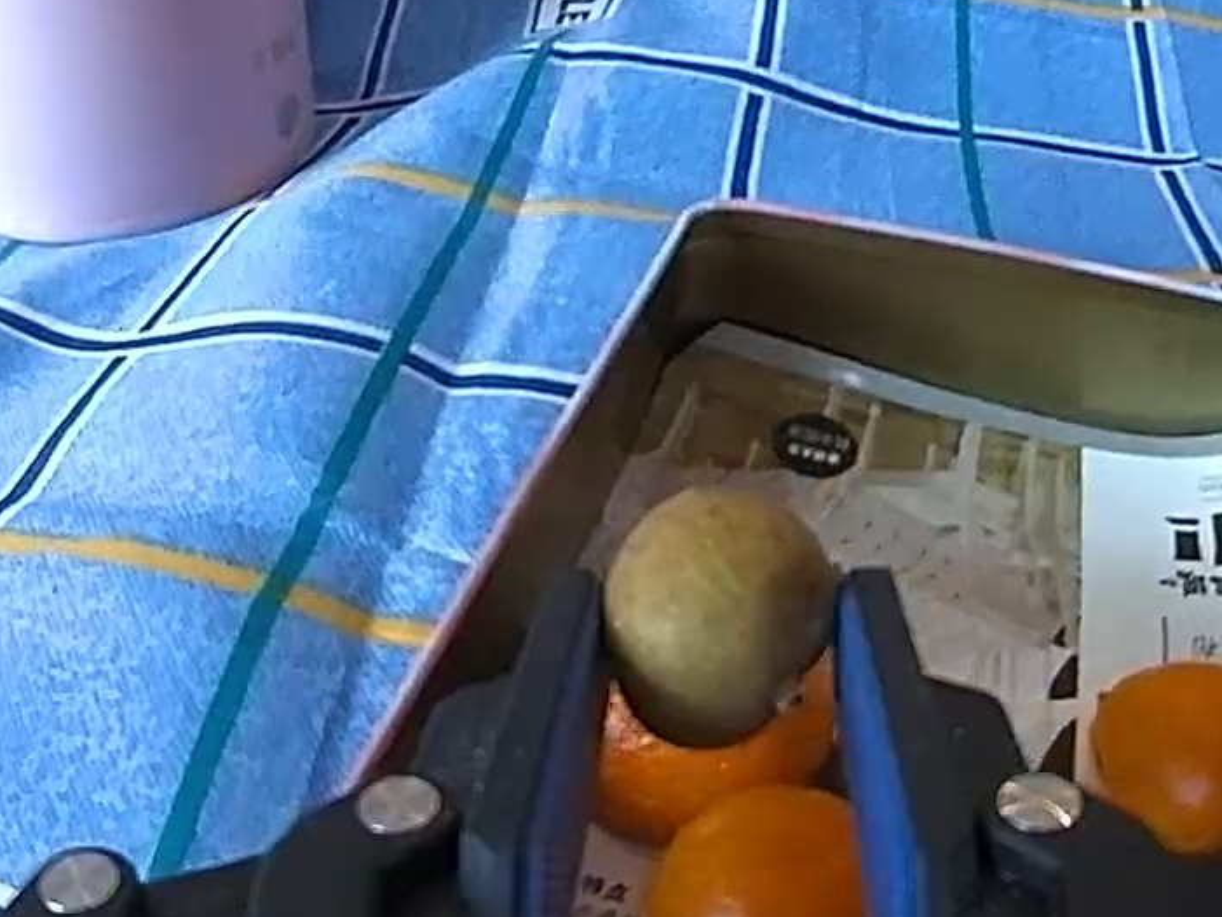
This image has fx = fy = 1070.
### What would you say the width of the small round yellow-brown fruit at (715, 591) is?
That'd be about 2.3 cm.

### How far away from the viewer does the small round yellow-brown fruit at (715, 591) sit?
Maybe 10.7 cm.

